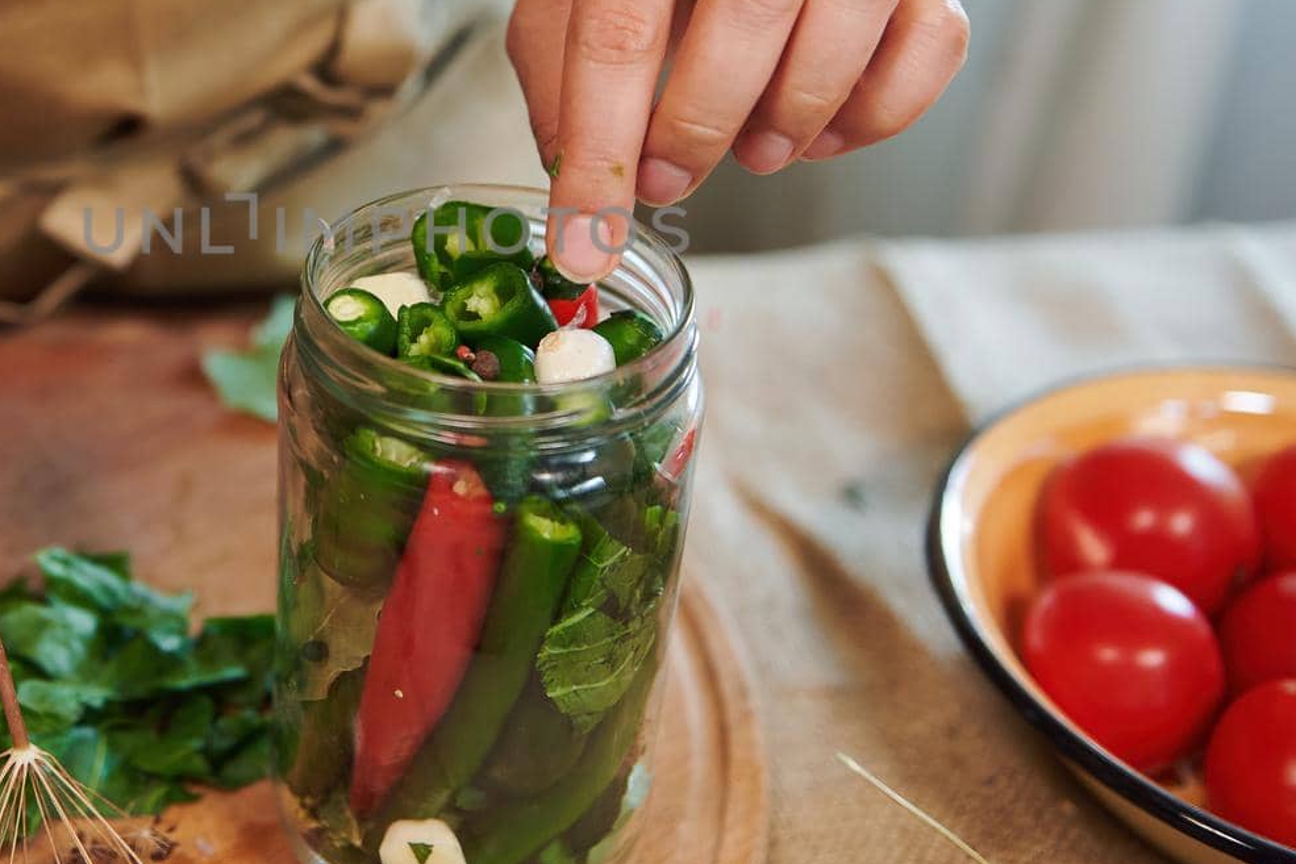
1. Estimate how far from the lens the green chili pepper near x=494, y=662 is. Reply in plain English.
The camera sees the green chili pepper near x=494, y=662 at a depth of 390 millimeters.
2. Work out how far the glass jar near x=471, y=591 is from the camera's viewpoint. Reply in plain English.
The glass jar near x=471, y=591 lies at roughly 387 millimeters from the camera.
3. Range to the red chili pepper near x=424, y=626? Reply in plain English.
The distance between the lens and the red chili pepper near x=424, y=626 is 391 millimeters.
